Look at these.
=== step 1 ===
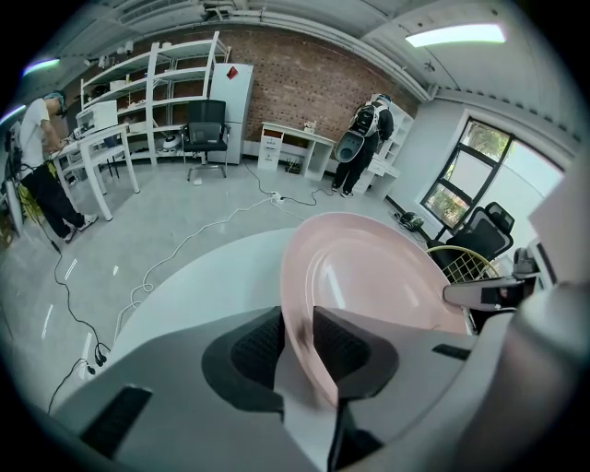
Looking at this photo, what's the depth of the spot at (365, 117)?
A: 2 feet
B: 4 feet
B
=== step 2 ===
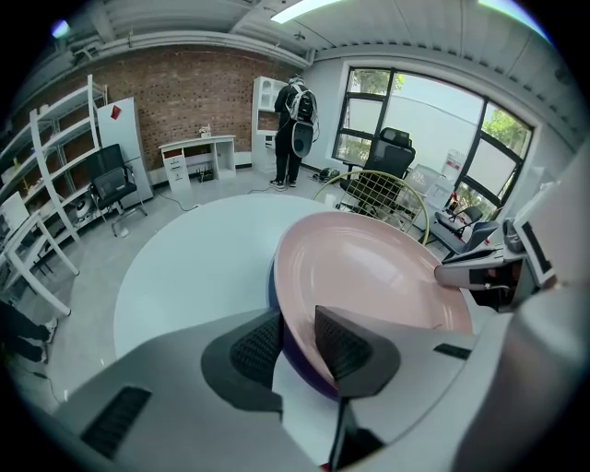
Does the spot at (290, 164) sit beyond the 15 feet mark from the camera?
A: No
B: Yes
A
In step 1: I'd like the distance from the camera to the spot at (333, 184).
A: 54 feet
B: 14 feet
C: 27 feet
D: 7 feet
D
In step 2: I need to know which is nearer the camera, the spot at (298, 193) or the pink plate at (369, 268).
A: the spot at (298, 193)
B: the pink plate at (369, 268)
B
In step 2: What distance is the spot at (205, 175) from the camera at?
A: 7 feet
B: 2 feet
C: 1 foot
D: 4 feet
A
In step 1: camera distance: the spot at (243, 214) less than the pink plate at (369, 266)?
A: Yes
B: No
B
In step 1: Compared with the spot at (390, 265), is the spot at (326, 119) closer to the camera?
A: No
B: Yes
A
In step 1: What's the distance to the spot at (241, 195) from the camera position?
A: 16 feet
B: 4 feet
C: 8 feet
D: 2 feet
B
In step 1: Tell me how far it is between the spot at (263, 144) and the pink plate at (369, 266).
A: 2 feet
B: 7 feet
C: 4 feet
B
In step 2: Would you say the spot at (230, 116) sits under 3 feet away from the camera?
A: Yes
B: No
B
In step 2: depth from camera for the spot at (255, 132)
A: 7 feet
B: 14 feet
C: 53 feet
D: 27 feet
A
